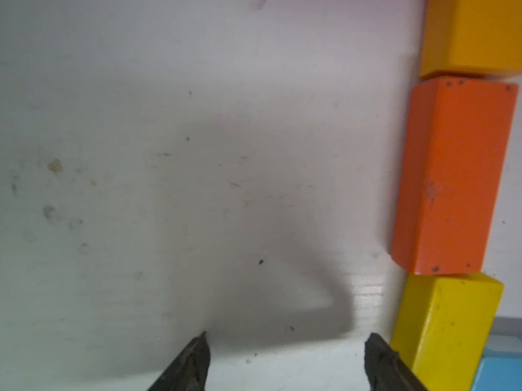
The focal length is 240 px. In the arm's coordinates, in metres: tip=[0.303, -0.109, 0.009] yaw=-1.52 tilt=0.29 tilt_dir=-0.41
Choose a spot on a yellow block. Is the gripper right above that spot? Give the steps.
Yellow block: pixel (448, 333)
Spot straight below the gripper: (287, 342)
Gap right in the image: about 0.058 m
Gap up in the image: about 0.010 m
Image right, in the arm's axes = (cos(yaw), sin(yaw)) = (cos(-1.52), sin(-1.52)) = (0.051, -0.999)
Image up, in the arm's axes = (-sin(yaw), cos(yaw)) = (0.999, 0.051)
Move = gap right * image right + gap up * image up = 0.058 * (0.051, -0.999) + 0.010 * (0.999, 0.051) = (0.013, -0.057) m
Target = tip + move = (0.303, -0.109) + (0.013, -0.057) = (0.316, -0.166) m
Distance to move = sqrt(0.013^2 + (-0.057)^2) = 0.058 m
Lined up (within 0.02 m)? 0.058 >= 0.02, so no
